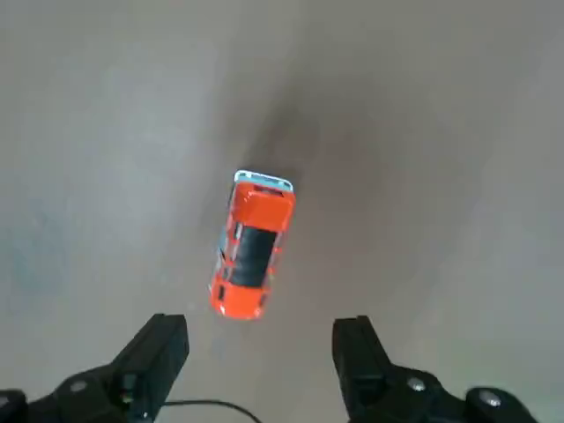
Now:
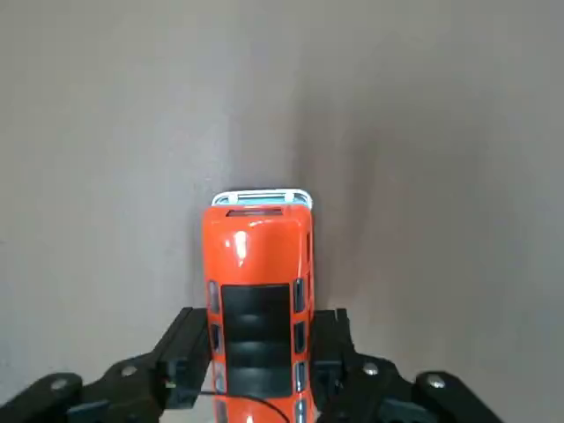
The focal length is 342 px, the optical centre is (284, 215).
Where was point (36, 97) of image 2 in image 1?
[139, 77]
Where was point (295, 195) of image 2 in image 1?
[284, 183]
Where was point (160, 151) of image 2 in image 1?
[211, 134]
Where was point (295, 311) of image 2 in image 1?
[276, 246]
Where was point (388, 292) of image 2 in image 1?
[317, 249]
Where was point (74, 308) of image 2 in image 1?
[125, 217]
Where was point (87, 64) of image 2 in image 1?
[180, 68]
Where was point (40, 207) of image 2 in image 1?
[121, 147]
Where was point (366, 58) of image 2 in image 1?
[343, 118]
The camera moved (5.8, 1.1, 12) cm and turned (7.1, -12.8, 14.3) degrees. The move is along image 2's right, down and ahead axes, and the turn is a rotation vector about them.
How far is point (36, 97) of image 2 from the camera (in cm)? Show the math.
Same point in image 1: (139, 77)
Lens distortion: small
Without the rotation = (139, 77) rotated by (-7.1, 12.8, -14.3) degrees = (204, 158)
Shift in x = 204 − 36 = 168 px
Pixels from centre = 204 − 284 = -80 px
Depth = (focal length × move right − pixels from centre × move ahead) ÷ shift = (342 × 5.8 − (-80) × 12) ÷ 168 = (1983.6 − (-960)) ÷ 168 = 2943.6 ÷ 168 = 17.5 cm
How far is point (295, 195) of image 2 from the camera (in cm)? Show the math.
Same point in image 1: (284, 183)
Lens distortion: small
Without the rotation = (284, 183) rotated by (-7.1, 12.8, -14.3) degrees = (358, 216)
Shift in x = 358 − 295 = 63 px
Pixels from centre = 358 − 284 = 74 px
Depth = (focal length × move right − pixels from centre × move ahead) ÷ shift = (342 × 5.8 − 74 × 12) ÷ 63 = (1983.6 − 888) ÷ 63 = 1095.6 ÷ 63 = 17.4 cm
